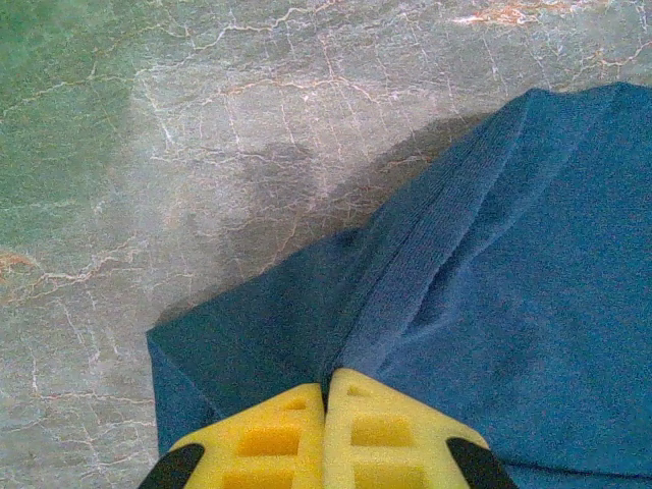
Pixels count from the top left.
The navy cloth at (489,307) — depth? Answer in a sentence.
In this image, the depth of the navy cloth at (489,307) is roughly 18.5 centimeters.
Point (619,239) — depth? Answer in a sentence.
In this image, the depth of point (619,239) is roughly 18.9 centimeters.
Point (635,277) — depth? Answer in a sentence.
In this image, the depth of point (635,277) is roughly 19.0 centimeters.
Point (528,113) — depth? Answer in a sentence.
In this image, the depth of point (528,113) is roughly 17.0 centimeters.
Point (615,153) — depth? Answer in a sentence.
In this image, the depth of point (615,153) is roughly 18.3 centimeters.
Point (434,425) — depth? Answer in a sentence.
In this image, the depth of point (434,425) is roughly 6.8 centimeters.
